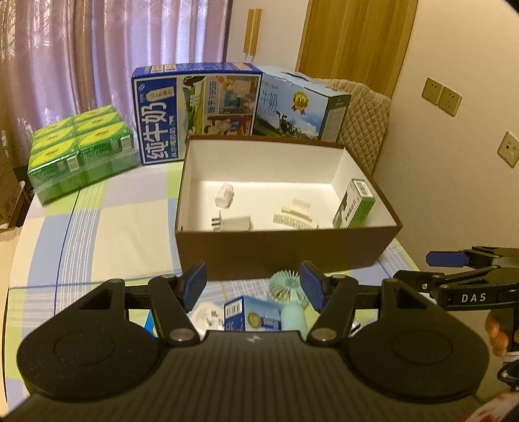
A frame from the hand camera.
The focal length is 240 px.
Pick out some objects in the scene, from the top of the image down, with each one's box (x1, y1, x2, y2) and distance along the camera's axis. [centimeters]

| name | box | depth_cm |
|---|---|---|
| blue milk carton box | [132, 63, 261, 165] | 46.0 |
| blue milk carton box | [253, 66, 351, 142] | 56.4 |
| wall power socket | [422, 78, 443, 105] | 65.8 |
| beige quilted chair | [317, 79, 391, 174] | 82.5 |
| green tissue pack | [28, 105, 137, 204] | 42.0 |
| brown open box | [175, 136, 402, 280] | 53.2 |
| white plastic bottle | [215, 183, 234, 208] | 46.5 |
| beige plastic hair clip | [273, 199, 318, 230] | 44.6 |
| light green brush | [269, 270, 308, 340] | 31.8 |
| blue small box | [224, 296, 281, 331] | 26.0 |

